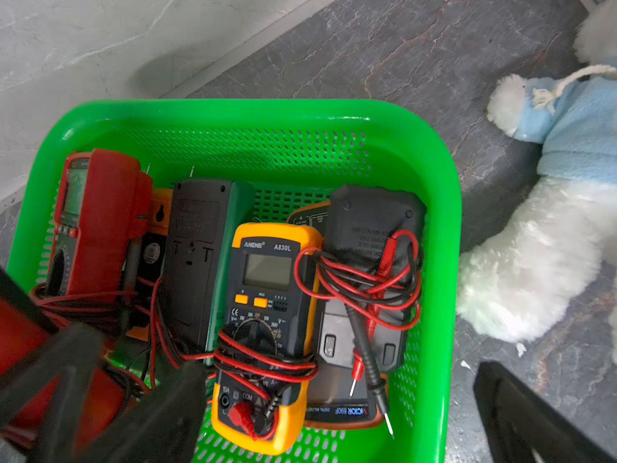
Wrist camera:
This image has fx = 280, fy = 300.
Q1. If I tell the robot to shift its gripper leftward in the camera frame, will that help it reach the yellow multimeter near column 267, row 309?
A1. yes

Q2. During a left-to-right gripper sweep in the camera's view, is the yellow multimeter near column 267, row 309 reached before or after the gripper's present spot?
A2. before

